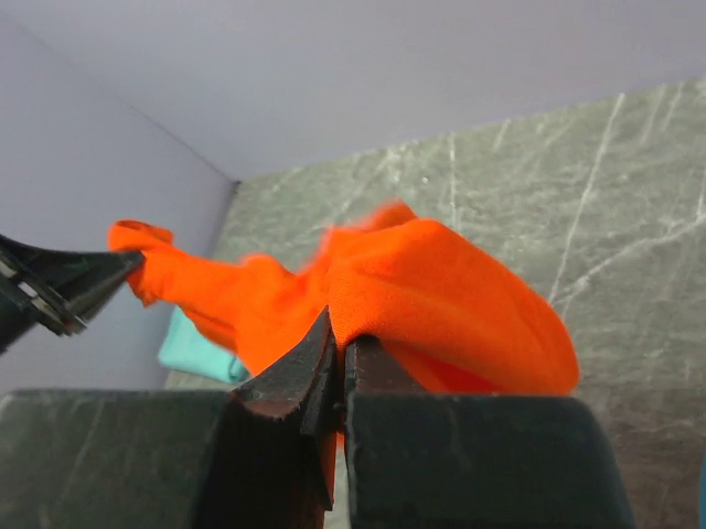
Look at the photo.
The scene depth at the surface at [206, 348] is 752 millimetres.
Of the surface at [83, 136] and the surface at [589, 304], the shallower in depth is the surface at [589, 304].
Looking at the surface at [21, 438] and the surface at [53, 204], the one further back is the surface at [53, 204].
In this image, the depth of the surface at [145, 316] is roughly 873 millimetres.
The distance between the lens and the surface at [399, 267] is 131 millimetres.
The segment joining the surface at [399, 267] and the surface at [589, 304] has a length of 428 millimetres.
